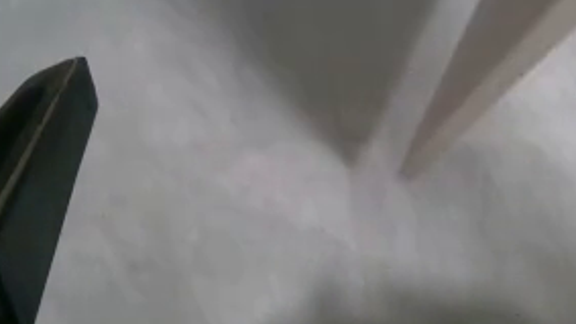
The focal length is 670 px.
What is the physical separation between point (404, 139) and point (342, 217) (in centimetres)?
12.5

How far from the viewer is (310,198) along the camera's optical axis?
82.4cm

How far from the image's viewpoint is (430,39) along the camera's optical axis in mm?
878

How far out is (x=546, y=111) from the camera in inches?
33.85

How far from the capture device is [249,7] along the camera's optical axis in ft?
2.86

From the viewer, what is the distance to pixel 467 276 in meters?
0.81

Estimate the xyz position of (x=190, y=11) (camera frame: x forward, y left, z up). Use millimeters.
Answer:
(867, 130, 201)

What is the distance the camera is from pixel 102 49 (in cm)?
84.9

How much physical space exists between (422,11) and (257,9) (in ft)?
0.73

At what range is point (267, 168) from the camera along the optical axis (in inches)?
32.69

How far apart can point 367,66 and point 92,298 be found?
44.2cm

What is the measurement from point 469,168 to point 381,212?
127mm

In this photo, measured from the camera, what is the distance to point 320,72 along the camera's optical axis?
0.86 m

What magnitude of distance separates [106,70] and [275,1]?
0.24 meters

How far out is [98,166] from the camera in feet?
2.68

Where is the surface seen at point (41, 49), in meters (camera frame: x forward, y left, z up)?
(0.845, 0.317, 0.146)

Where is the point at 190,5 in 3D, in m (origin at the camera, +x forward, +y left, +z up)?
(0.869, 0.130, 0.210)

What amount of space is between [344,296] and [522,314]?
21.2 centimetres
